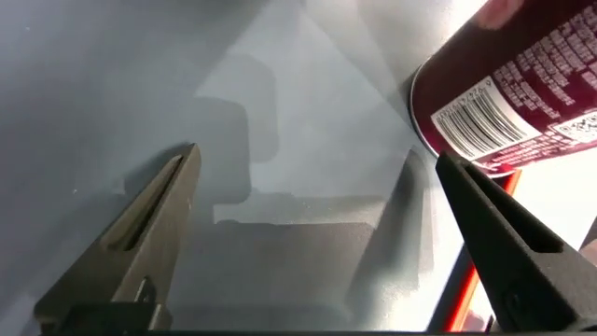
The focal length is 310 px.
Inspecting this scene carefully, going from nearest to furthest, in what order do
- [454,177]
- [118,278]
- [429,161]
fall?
1. [118,278]
2. [454,177]
3. [429,161]

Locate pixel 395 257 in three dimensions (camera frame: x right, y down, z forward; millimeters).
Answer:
(42, 36, 128)

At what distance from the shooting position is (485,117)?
0.103 meters

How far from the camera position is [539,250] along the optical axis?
0.272ft

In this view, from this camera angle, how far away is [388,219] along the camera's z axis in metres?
0.131

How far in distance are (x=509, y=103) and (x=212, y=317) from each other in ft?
0.410

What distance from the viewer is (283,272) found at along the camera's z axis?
0.395 ft

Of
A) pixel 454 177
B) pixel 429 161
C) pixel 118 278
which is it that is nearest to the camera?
pixel 118 278

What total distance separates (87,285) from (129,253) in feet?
0.036

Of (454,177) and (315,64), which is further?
(315,64)

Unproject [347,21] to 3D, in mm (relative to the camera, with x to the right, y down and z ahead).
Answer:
(26, -76, 152)

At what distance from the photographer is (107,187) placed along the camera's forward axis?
0.394 ft

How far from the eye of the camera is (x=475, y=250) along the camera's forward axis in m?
0.099

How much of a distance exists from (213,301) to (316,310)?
0.040 meters

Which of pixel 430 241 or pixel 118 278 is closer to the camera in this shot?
pixel 118 278

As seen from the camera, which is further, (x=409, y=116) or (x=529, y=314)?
(x=409, y=116)

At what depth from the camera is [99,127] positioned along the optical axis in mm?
125

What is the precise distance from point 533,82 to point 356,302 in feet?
0.313

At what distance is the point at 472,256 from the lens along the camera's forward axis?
3.98 inches

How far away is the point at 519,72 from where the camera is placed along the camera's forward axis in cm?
8.6

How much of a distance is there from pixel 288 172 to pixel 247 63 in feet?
0.179

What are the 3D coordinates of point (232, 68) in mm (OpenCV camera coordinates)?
(-29, -47, 139)

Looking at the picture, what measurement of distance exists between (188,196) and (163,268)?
0.097 feet
